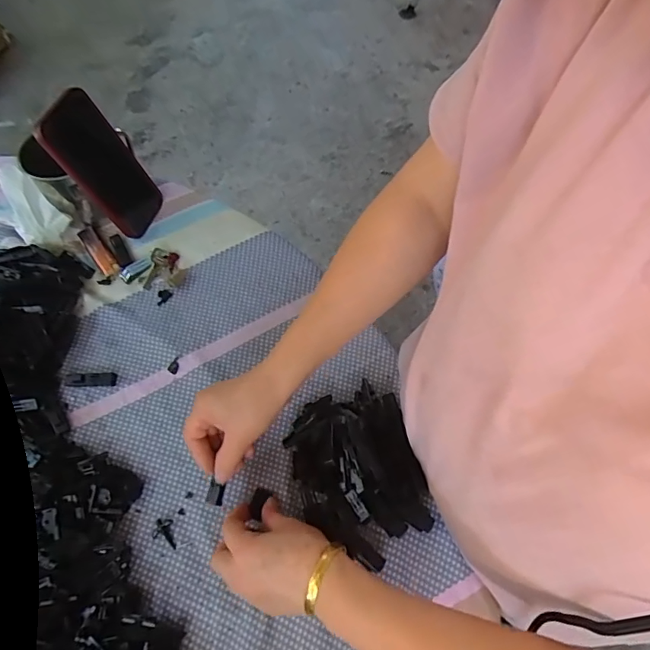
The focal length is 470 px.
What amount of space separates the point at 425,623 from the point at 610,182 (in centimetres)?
27.7

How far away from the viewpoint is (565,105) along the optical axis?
196mm

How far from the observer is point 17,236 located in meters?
0.574

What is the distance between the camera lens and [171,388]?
0.496m

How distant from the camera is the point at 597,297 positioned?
0.187 meters

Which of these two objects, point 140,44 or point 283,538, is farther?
point 140,44

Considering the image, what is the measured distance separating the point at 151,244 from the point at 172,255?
34mm

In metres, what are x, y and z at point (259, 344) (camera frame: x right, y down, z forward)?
(-0.073, 0.022, 0.524)

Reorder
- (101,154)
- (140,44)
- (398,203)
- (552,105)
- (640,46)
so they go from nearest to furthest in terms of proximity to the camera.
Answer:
(640,46), (552,105), (398,203), (101,154), (140,44)

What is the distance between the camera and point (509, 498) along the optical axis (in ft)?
0.848

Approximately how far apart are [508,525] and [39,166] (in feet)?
1.855

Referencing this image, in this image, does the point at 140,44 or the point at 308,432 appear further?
the point at 140,44

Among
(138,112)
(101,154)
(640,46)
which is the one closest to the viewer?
(640,46)

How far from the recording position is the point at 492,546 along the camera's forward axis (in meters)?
0.306

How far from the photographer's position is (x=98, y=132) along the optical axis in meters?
0.516

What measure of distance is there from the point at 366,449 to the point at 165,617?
0.739ft

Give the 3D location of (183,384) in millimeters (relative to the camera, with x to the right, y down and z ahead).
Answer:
(-152, 64, 497)

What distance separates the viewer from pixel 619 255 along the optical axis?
18.0 centimetres

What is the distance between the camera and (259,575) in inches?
13.85

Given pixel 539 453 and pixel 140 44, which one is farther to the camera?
pixel 140 44

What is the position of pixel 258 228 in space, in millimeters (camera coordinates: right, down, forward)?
(-85, -123, 595)

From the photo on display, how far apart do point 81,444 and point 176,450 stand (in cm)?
9.5

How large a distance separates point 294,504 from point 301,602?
0.106 metres
